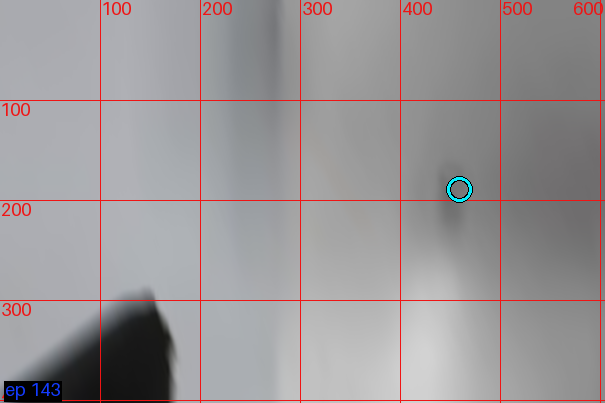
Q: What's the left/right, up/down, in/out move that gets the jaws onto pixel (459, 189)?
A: 0.008 m to the right, 0.007 m up, 0.039 m forward.
